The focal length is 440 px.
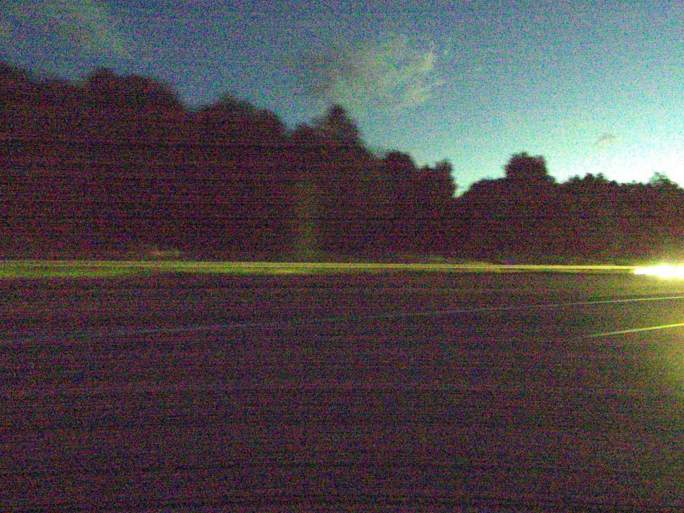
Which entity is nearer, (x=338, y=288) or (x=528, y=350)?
(x=528, y=350)

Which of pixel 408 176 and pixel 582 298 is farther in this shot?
pixel 408 176

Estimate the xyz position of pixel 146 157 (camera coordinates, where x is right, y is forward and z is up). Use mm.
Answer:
(-22498, 49936, 10965)

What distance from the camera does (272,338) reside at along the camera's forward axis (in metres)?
7.41

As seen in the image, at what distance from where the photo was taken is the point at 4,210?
45.6 m

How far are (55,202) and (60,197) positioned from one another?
2357 mm

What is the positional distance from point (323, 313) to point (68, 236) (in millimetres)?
49858

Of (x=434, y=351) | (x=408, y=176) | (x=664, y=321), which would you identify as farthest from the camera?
(x=408, y=176)

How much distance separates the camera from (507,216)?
72.3 meters

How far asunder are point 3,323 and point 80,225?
49.3 meters

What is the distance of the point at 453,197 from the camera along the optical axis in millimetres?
77333

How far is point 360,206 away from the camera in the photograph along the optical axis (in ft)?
190

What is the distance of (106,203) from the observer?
2165 inches

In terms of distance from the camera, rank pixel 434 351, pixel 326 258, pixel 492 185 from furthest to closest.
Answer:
pixel 492 185, pixel 326 258, pixel 434 351

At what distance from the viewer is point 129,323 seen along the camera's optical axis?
28.3 feet

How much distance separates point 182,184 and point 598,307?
148ft

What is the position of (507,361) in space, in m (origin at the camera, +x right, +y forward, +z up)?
(2.38, 6.28, -1.45)

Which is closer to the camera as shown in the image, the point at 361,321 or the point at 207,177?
the point at 361,321

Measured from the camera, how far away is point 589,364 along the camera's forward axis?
6.21 meters

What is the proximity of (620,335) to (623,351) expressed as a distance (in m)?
1.70

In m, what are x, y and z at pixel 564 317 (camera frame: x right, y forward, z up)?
(5.50, 10.85, -1.46)

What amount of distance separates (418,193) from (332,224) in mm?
19978

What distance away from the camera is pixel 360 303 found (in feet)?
38.1
